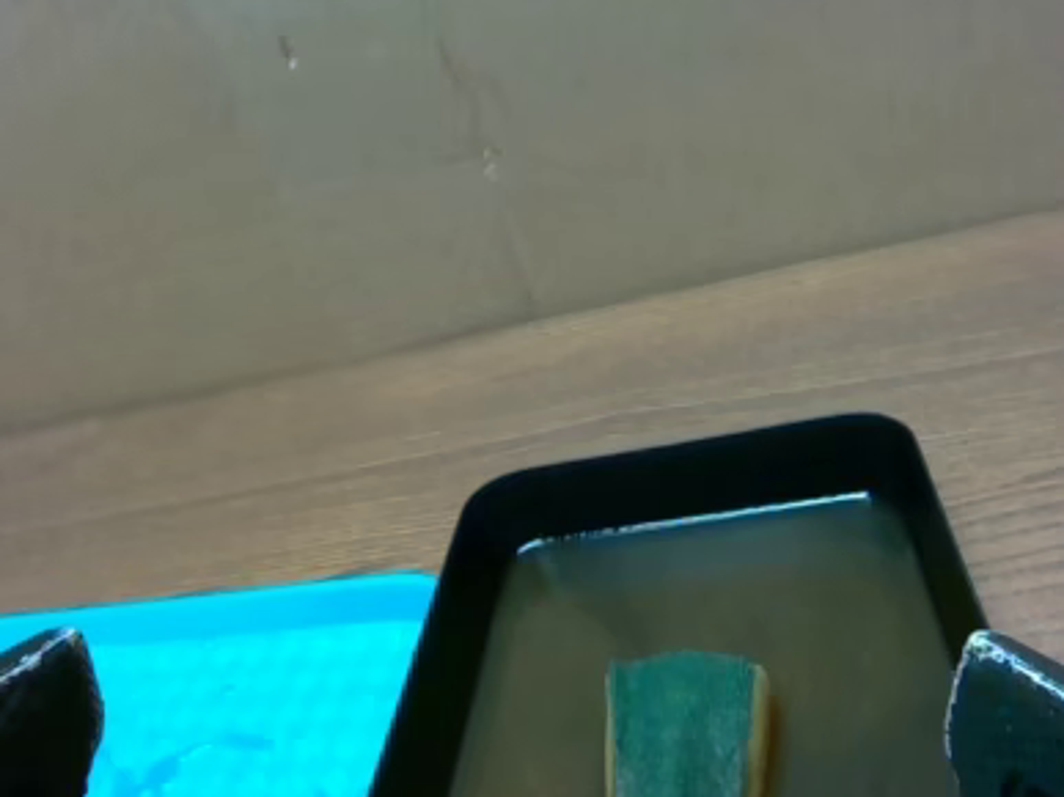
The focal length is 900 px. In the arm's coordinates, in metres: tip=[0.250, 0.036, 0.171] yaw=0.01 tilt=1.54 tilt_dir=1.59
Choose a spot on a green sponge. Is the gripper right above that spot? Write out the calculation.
Green sponge: pixel (688, 699)
Spot straight below the gripper: below the image
Error right in the image ≈ 0.006 m
Error up in the image ≈ 0.128 m
Image right, in the arm's axes = (cos(yaw), sin(yaw)) = (cos(0.01), sin(0.01)) = (1.000, 0.010)
Image up, in the arm's axes = (-sin(yaw), cos(yaw)) = (-0.010, 1.000)
Move = error right × image right + error up × image up = 0.006 × (1.000, 0.010) + 0.128 × (-0.010, 1.000) = (0.005, 0.128) m
New position = tip + move = (0.250, 0.036) + (0.005, 0.128) = (0.255, 0.164) m
Distance to move = √(0.005² + 0.128²) = 0.128 m
Lined up (within 0.02 m)? 0.128 ≥ 0.02, so no
